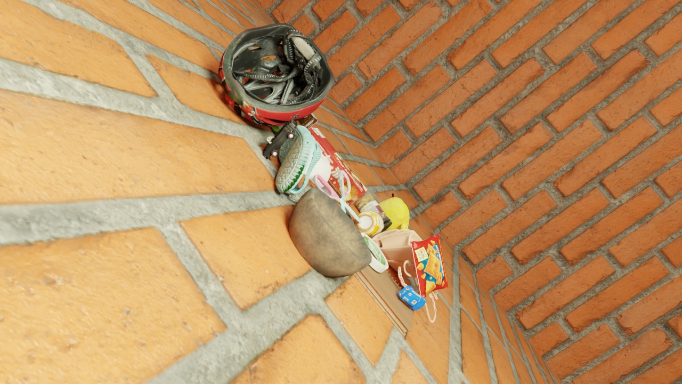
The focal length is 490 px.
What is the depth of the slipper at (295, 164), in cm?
97.5
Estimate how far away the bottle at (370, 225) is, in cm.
124.0
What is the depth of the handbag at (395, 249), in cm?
115.6
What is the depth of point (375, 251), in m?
1.03
